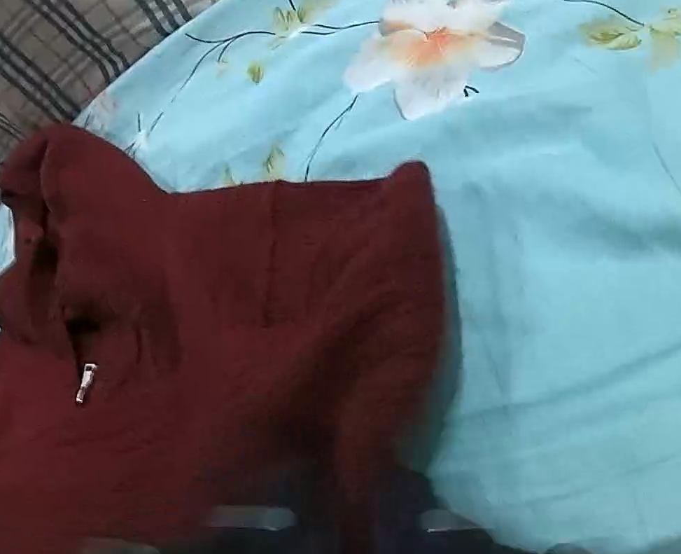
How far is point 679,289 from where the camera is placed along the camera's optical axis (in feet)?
0.306

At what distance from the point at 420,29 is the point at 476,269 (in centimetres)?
15.3

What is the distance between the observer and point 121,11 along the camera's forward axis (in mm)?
294

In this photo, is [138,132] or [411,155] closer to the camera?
[411,155]

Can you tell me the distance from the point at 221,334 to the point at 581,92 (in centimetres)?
18.0

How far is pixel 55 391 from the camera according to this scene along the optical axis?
9.27 inches

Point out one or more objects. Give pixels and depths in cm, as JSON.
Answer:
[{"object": "sweater", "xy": [218, 342], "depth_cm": 17.5}]

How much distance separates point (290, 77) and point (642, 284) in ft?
0.735

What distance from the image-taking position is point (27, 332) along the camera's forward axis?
0.254m

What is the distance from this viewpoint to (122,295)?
0.216m

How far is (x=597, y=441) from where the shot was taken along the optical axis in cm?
9.0

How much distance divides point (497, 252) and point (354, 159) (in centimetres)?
8.8

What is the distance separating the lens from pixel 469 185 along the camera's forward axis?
6.05 inches

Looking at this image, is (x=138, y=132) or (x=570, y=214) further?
(x=138, y=132)

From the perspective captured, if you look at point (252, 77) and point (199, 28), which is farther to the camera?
point (199, 28)

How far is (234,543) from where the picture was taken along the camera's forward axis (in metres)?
0.076

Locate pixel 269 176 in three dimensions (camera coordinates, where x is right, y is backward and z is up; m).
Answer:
(-0.039, -0.229, 0.055)

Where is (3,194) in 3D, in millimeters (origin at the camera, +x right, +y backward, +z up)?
(-358, -351, 101)
